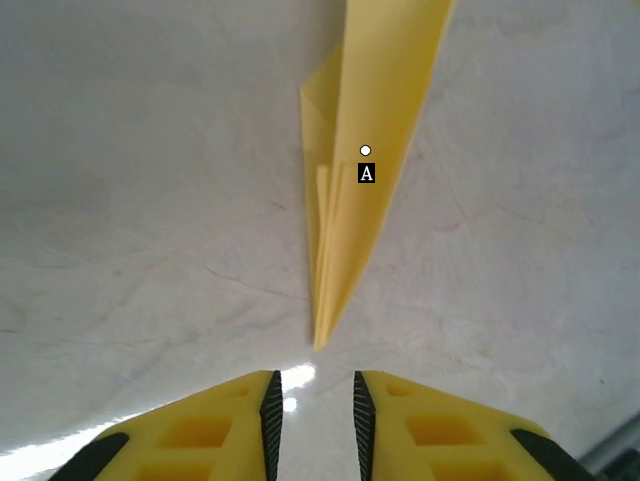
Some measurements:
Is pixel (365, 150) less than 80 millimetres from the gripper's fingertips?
No.

